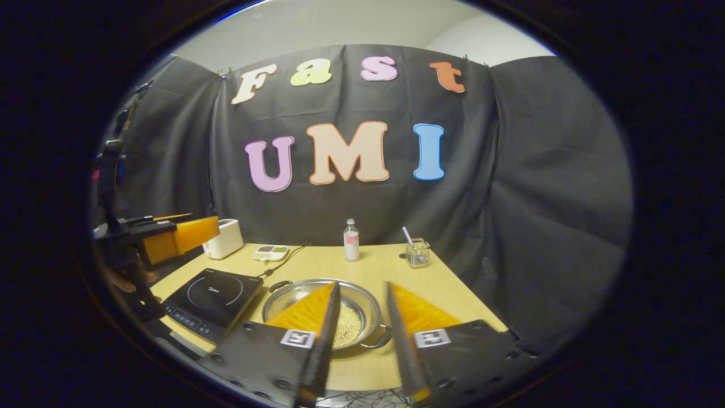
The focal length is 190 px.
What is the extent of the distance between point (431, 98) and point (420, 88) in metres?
0.09

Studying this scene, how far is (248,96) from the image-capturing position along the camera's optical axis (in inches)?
26.96

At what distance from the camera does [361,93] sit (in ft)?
2.37

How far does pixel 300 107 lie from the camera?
0.73m

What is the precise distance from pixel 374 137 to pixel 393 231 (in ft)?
1.72

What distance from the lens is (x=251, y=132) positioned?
747mm

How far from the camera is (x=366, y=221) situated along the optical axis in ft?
2.92

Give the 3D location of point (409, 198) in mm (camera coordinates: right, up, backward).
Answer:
(225, 58, -863)

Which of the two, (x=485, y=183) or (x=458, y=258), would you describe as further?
(x=458, y=258)

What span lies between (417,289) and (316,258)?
0.45 meters

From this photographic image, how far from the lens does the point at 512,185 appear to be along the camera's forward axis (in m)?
0.68

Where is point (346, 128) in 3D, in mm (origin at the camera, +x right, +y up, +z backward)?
(-76, 421, -769)

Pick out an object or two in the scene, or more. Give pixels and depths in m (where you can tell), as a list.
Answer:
- bottle [350,241]: 0.722 m
- small divided snack tray [271,251]: 0.750 m
- black induction cooktop [212,297]
- pot [362,301]: 0.419 m
- straw [408,236]: 0.725 m
- white toaster [224,238]: 0.660 m

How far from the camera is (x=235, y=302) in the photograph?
0.34 m

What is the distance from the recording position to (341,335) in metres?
0.33

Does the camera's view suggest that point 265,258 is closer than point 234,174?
Yes

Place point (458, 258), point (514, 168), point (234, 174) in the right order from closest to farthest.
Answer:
point (514, 168) < point (234, 174) < point (458, 258)

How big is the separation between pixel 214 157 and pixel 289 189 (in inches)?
22.17
